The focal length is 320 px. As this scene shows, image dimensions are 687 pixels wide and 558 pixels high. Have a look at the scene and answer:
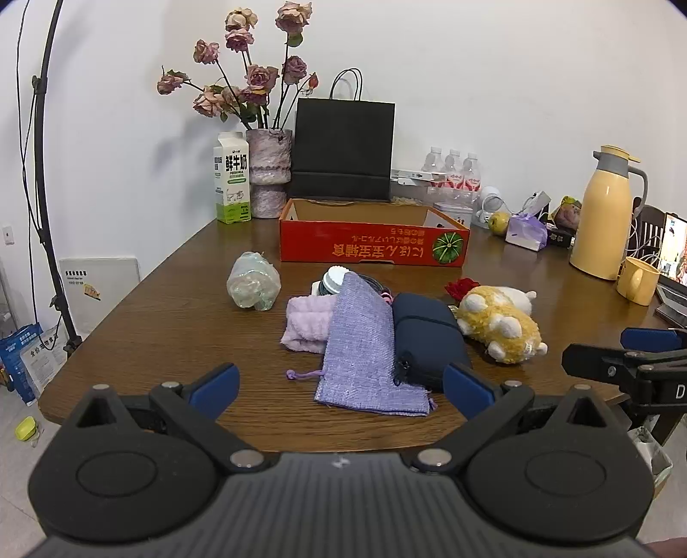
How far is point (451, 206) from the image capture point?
33.45 inches

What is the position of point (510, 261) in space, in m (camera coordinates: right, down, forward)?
(0.368, -0.054, 0.630)

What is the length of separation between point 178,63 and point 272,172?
0.515 m

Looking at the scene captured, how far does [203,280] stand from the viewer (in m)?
0.447

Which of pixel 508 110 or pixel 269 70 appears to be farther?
pixel 508 110

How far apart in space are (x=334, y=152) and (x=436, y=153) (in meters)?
0.320

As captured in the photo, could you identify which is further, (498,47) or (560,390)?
(498,47)

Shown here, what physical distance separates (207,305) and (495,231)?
0.772 meters

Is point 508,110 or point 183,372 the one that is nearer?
point 183,372

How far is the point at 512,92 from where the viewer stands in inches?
31.68

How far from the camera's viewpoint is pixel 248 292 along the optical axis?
355 mm

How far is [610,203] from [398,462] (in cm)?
78.3

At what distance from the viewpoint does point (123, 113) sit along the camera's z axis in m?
0.753

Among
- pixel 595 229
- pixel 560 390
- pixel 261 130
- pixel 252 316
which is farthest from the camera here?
pixel 261 130

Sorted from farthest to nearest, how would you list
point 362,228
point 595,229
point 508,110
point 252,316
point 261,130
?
point 508,110, point 261,130, point 595,229, point 362,228, point 252,316

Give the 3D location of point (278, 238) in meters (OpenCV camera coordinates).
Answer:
(-0.134, -0.101, 0.662)

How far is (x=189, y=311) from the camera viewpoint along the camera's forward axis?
36.4 cm

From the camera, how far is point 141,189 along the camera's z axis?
867mm

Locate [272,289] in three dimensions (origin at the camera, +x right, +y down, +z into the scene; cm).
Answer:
(-8.1, 0.5, 36.6)

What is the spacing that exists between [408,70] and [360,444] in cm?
96.6

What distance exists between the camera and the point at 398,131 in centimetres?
86.2

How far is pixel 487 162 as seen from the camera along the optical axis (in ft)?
2.972

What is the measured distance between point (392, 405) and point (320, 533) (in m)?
0.209
